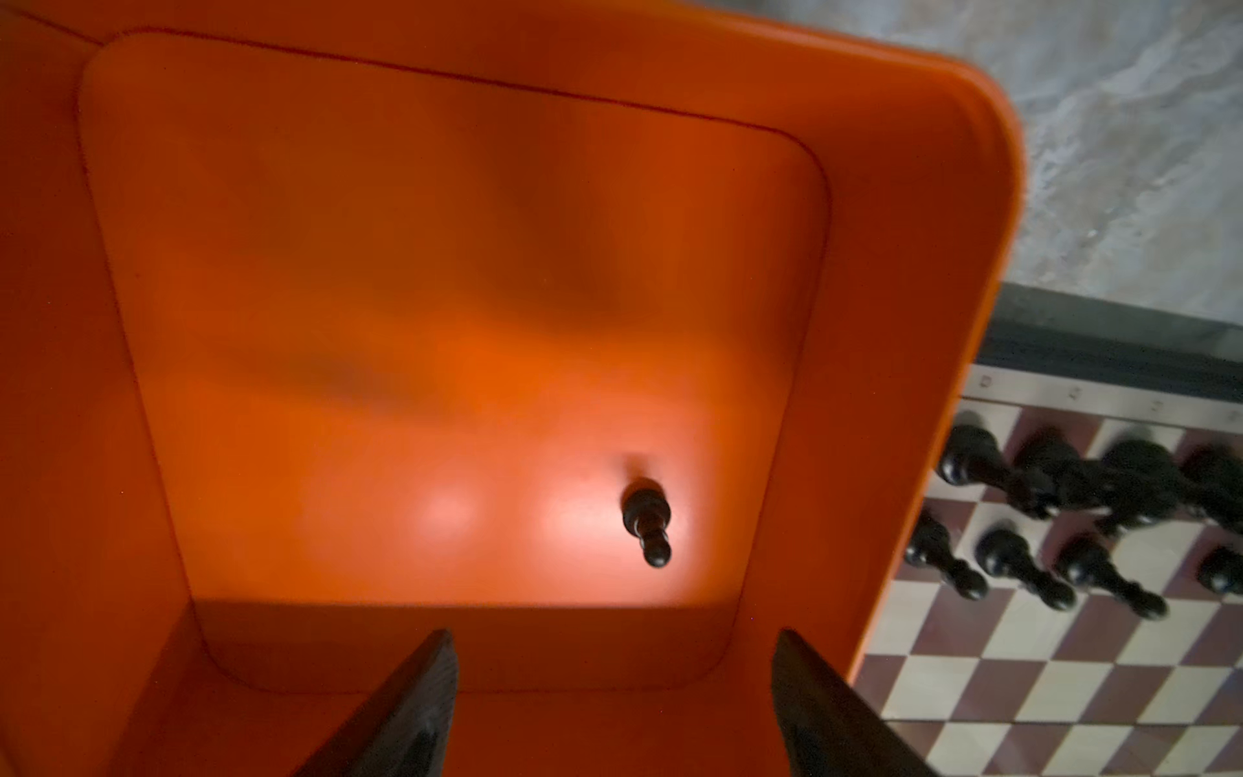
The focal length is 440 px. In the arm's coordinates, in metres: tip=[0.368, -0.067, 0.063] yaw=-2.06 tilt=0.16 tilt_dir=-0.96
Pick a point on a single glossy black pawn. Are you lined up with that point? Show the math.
Single glossy black pawn: at (648, 522)
Where the gripper would land: (597, 511)
Error right in the image ≈ 0.016 m
Error up in the image ≈ 0.003 m
Image right, in the arm's axes = (cos(yaw), sin(yaw)) = (cos(-2.06), sin(-2.06)) = (-0.470, -0.883)
Image up, in the arm's axes = (-sin(yaw), cos(yaw)) = (0.883, -0.470)
Move = error right · image right + error up · image up = 0.016 · (-0.470, -0.883) + 0.003 · (0.883, -0.470) = (-0.005, -0.016) m
Goal = tip + move = (0.368, -0.067) + (-0.005, -0.016) = (0.363, -0.083) m
Distance to move = √((-0.005)² + (-0.016)²) = 0.017 m
Lined up (within 0.02 m)? 0.017 < 0.02, so yes
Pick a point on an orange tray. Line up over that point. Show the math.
Orange tray: at (996, 168)
Where the gripper would land: (597, 511)
Error right in the image ≈ 0.061 m
Error up in the image ≈ 0.089 m
Image right, in the arm's axes = (cos(yaw), sin(yaw)) = (cos(-2.06), sin(-2.06)) = (-0.470, -0.883)
Image up, in the arm's axes = (-sin(yaw), cos(yaw)) = (0.883, -0.470)
Move = error right · image right + error up · image up = 0.061 · (-0.470, -0.883) + 0.089 · (0.883, -0.470) = (0.050, -0.096) m
Goal = tip + move = (0.368, -0.067) + (0.050, -0.096) = (0.418, -0.163) m
Distance to move = √(0.050² + (-0.096)²) = 0.108 m
Lined up already (within 0.02 m)? 0.108 ≥ 0.02, so no
